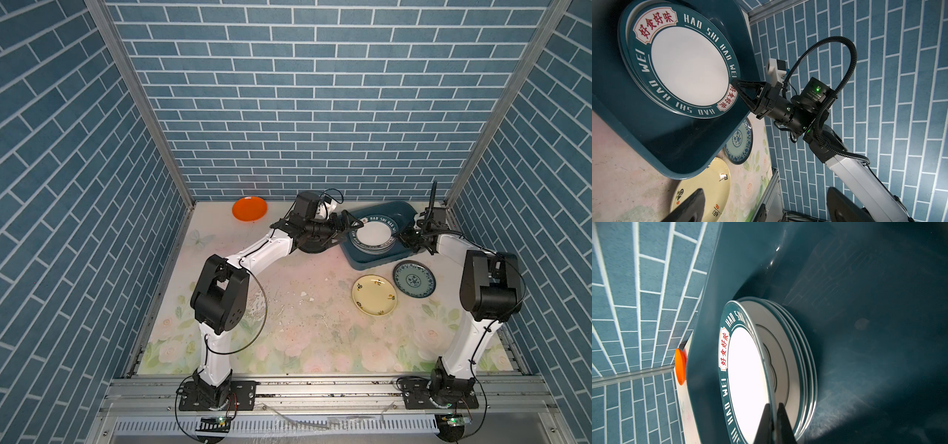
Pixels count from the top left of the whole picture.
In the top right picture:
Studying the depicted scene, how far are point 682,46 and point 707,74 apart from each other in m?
0.054

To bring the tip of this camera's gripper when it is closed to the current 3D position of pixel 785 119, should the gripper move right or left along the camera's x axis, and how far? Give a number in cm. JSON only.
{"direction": "right", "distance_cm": 4.7}

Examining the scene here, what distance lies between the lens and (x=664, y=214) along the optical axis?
21.5 centimetres

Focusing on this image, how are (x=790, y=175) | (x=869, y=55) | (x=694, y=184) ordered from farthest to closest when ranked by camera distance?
1. (x=790, y=175)
2. (x=869, y=55)
3. (x=694, y=184)

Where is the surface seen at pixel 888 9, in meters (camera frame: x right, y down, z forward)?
(0.392, -0.334, 0.399)

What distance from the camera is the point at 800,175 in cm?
68.9

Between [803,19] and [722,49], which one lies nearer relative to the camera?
[722,49]

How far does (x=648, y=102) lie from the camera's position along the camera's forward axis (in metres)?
0.202

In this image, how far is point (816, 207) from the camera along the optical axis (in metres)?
0.699

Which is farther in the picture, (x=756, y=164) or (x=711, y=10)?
(x=756, y=164)

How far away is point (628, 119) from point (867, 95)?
26.07 inches

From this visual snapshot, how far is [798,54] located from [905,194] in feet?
2.296

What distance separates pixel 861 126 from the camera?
1.669 ft

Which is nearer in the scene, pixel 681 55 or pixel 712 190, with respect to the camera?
pixel 681 55

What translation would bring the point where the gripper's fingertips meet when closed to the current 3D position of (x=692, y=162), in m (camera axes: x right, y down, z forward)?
(-0.124, 0.014, 0.121)

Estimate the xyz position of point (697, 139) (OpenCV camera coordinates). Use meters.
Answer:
(-0.146, 0.035, 0.268)

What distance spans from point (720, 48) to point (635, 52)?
139 millimetres

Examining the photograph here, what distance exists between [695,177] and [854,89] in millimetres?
592

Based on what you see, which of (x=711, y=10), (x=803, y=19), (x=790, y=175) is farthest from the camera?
(x=790, y=175)

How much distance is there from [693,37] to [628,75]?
0.116 metres

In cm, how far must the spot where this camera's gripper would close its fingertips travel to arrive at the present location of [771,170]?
59.8

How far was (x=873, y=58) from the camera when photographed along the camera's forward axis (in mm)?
442

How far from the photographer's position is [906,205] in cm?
51.8

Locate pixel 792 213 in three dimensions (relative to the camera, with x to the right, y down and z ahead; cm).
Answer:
(16.7, 53.7, 77.6)

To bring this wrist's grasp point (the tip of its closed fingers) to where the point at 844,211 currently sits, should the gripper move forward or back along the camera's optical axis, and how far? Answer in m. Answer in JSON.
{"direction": "back", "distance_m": 0.022}

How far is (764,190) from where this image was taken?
0.580 m

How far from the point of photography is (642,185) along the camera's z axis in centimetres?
19.0
